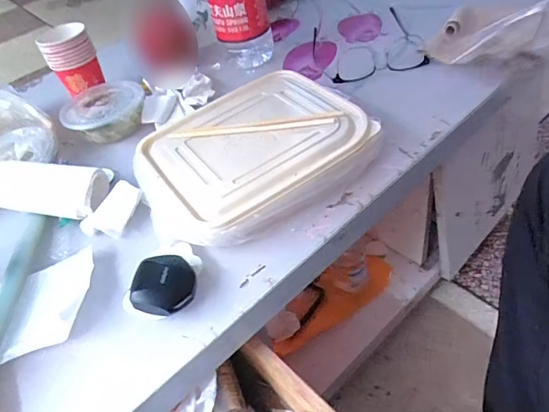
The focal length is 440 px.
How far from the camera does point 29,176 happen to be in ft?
1.556

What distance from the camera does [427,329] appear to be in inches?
30.72

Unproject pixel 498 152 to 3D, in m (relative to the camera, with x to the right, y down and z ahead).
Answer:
(0.366, -0.088, 0.713)

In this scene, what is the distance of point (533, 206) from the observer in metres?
0.359

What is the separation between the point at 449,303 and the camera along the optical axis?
31.48 inches

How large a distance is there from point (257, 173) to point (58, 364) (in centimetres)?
23.9

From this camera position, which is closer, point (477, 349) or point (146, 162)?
point (146, 162)

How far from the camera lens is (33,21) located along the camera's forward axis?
209.7cm

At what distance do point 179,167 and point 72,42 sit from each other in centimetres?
27.1

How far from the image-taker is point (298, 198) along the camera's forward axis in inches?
16.71

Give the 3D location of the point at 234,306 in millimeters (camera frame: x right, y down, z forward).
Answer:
(-35, 87, 378)

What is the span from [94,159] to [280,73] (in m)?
0.269

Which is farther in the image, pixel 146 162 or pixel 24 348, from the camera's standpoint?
pixel 146 162

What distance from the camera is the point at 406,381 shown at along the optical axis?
2.358 ft

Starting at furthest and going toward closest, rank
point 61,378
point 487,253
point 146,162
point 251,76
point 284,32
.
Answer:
point 487,253, point 284,32, point 251,76, point 146,162, point 61,378

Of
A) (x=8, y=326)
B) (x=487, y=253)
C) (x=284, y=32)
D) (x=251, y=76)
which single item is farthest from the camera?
(x=487, y=253)

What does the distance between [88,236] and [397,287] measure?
51.9 centimetres

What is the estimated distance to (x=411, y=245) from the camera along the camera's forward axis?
76.3cm

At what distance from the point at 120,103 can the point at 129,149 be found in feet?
0.208

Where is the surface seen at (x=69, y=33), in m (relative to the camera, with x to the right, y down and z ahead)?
(-0.273, -0.230, 0.580)

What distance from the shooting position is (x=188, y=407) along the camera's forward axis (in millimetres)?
380

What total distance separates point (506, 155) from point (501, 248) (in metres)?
0.239

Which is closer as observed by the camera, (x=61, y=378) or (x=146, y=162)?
(x=61, y=378)
